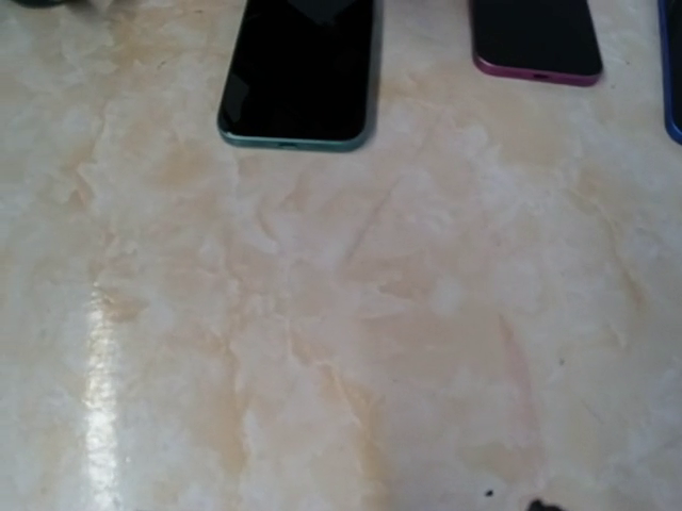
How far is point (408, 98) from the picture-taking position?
26.2 cm

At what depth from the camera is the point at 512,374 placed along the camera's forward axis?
0.205 metres

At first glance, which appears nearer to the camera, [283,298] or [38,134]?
[283,298]

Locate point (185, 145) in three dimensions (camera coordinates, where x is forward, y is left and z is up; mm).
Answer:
(252, 72, 53)

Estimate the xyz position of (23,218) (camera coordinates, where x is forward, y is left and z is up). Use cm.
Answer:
(23.6, 14.7, 1.8)

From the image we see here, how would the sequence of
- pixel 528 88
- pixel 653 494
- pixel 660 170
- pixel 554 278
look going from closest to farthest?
pixel 653 494 < pixel 554 278 < pixel 660 170 < pixel 528 88

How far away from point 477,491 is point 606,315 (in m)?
0.091

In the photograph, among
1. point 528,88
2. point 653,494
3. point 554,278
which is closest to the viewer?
point 653,494

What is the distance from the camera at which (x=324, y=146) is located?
24.8 centimetres

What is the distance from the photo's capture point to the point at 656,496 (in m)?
0.183

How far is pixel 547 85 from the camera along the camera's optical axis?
26.7 cm

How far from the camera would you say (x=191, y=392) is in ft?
0.665

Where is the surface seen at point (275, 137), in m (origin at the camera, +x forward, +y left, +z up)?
(0.248, 0.028, 0.055)

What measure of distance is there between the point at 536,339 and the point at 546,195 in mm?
69

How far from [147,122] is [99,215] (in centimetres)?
5.5

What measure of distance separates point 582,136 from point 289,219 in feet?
0.493

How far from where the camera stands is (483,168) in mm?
245

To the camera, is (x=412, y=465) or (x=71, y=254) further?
(x=71, y=254)

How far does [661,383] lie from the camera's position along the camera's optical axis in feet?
0.660

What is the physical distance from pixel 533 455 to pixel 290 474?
9.1 centimetres

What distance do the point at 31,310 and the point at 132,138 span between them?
0.311 ft

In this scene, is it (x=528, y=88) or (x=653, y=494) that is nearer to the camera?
(x=653, y=494)

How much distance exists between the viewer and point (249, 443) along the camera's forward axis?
19.5 centimetres
